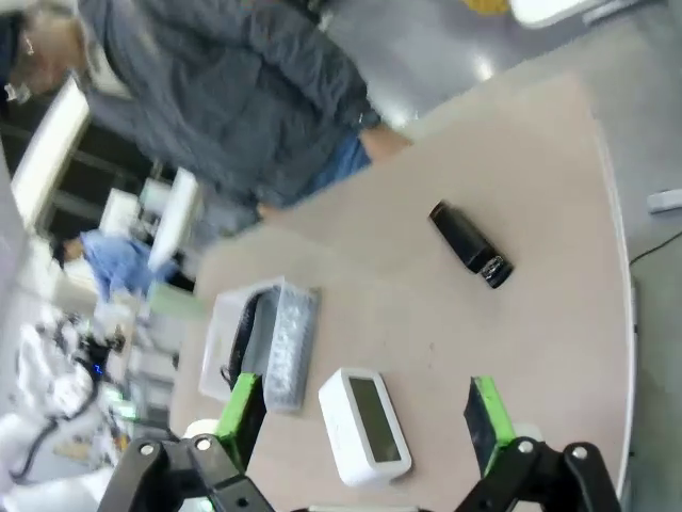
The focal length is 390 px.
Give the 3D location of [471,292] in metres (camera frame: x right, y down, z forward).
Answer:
(0.156, 0.028, 0.424)

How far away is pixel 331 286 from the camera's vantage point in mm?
655

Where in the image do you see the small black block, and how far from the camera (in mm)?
(469,245), 371 mm

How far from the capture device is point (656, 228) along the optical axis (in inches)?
31.48

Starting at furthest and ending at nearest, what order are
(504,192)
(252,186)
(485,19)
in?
(485,19) → (252,186) → (504,192)

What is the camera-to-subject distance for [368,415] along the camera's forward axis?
400 mm

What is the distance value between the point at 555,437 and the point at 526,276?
0.16 m

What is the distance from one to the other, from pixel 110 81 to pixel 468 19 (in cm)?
193.4

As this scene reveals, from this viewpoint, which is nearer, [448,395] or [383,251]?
[448,395]

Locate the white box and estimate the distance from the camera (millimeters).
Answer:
(362, 426), 385 millimeters

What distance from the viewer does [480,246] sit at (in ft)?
1.19

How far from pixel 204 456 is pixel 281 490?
65.1 cm

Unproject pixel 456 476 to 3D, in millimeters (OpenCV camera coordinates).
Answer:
(131, 223, 363)

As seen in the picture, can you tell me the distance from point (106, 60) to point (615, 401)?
2.742ft

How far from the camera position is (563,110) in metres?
0.36

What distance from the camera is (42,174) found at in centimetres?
334.0

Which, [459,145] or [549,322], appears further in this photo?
[459,145]

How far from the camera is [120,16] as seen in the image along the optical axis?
452mm

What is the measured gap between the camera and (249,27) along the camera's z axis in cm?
49.7
